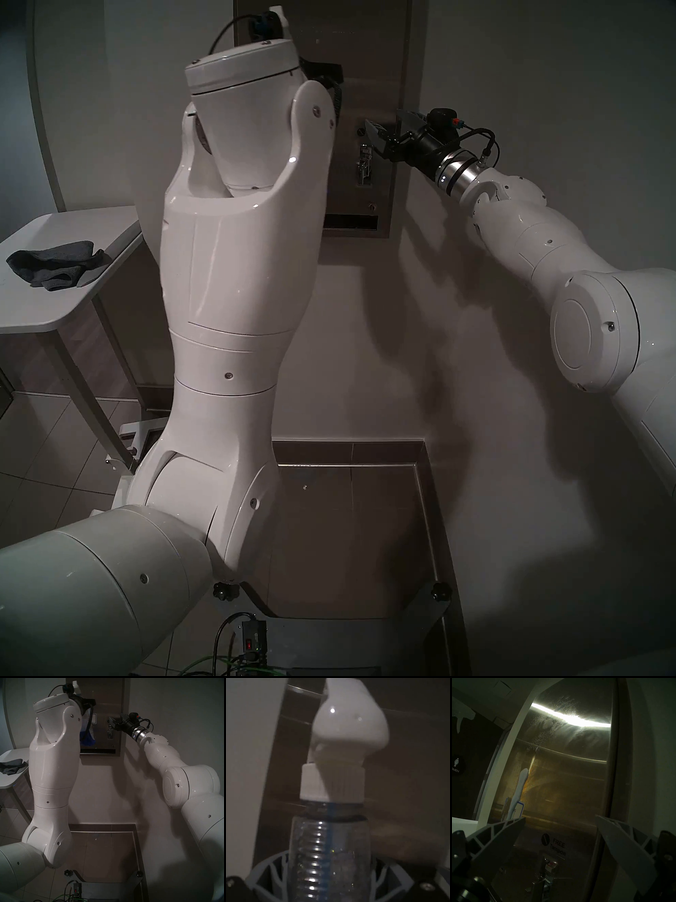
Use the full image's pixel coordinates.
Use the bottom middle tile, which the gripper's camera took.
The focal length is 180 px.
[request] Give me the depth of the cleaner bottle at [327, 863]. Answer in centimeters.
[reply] Somewhere near 8.3 cm.
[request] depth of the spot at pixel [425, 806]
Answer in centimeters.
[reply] Close to 28.4 cm.
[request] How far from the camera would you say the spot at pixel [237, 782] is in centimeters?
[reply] 32.3 cm or so.
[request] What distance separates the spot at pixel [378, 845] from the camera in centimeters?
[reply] Depth: 28.0 cm.
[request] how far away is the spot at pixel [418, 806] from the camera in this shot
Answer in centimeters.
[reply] I'd say 28.3 cm.
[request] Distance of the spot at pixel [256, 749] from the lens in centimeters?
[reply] Maybe 32.5 cm.
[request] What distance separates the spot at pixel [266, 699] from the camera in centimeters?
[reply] It's 32.6 cm away.
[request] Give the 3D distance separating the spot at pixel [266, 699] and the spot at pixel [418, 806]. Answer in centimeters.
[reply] About 32.7 cm, straight-line.
